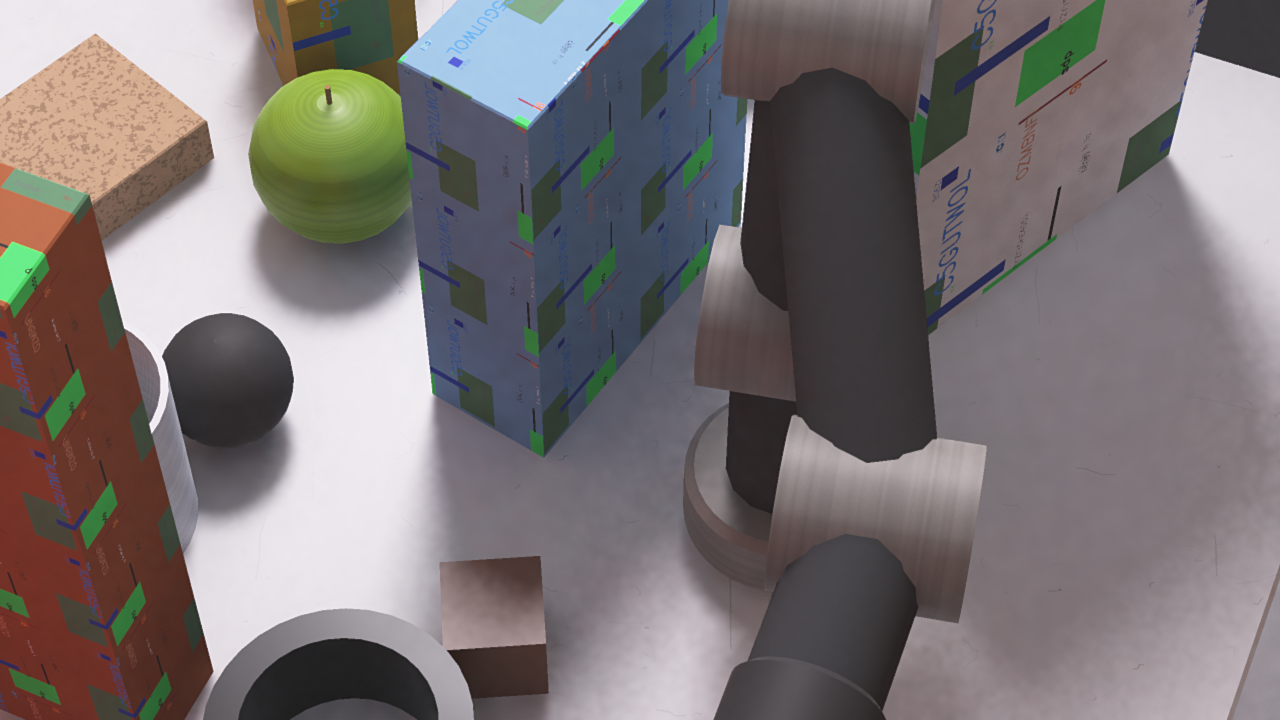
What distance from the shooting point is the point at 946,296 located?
3.776 feet

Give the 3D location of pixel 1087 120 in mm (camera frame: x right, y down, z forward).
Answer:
(191, -102, 1136)

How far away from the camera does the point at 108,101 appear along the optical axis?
3.965 feet

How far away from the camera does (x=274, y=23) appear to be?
1.212 meters

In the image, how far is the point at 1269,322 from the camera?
117.0 centimetres

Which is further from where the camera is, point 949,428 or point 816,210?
point 949,428

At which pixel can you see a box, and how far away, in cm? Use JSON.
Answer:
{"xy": [562, 192], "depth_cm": 100.9}

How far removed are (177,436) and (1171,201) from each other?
0.464 m

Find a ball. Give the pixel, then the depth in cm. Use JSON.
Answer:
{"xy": [228, 379], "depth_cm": 108.8}

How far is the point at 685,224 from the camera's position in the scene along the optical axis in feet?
3.740

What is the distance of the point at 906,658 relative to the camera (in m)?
1.070

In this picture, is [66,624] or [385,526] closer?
[66,624]

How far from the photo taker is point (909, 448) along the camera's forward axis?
35.46 inches

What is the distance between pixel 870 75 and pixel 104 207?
42.5cm

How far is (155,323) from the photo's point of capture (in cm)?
116.8

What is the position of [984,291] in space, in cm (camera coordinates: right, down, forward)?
(15.3, -3.0, 117.7)

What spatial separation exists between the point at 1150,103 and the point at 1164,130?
0.115 ft

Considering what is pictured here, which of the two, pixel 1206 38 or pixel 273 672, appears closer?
pixel 273 672

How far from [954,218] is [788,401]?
0.146 metres
